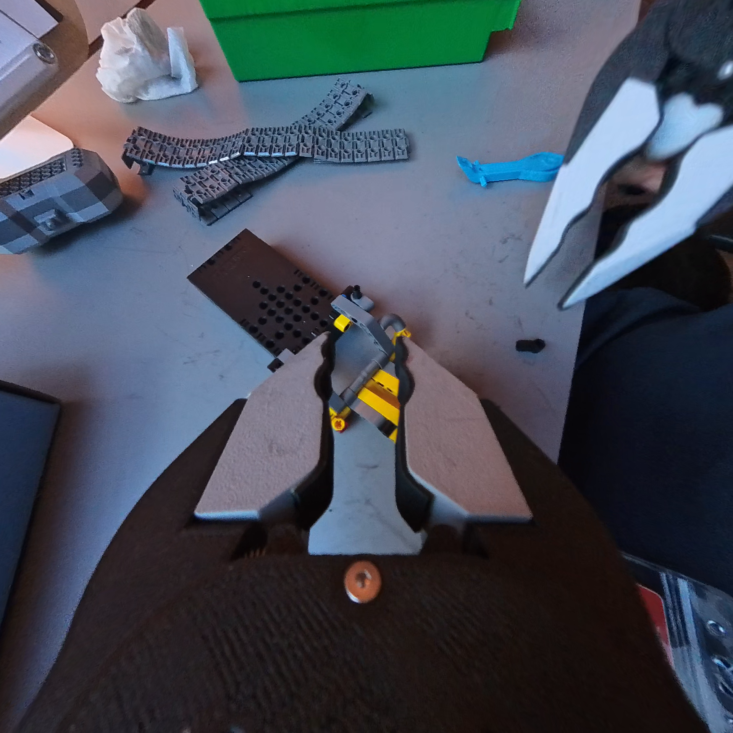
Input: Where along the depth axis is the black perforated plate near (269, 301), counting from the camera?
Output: Approximately 205 millimeters
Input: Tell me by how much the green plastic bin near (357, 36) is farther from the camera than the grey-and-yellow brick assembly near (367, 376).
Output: Approximately 108 millimeters
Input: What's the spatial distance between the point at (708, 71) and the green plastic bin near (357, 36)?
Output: Approximately 297 millimeters
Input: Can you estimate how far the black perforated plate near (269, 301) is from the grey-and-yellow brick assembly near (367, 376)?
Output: Approximately 83 millimeters
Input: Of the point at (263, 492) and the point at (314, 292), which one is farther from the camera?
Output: The point at (314, 292)
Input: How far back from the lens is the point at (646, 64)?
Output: Approximately 147 millimeters
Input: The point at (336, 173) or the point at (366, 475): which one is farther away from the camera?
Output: The point at (336, 173)
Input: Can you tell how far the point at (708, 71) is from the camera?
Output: Approximately 138 millimeters
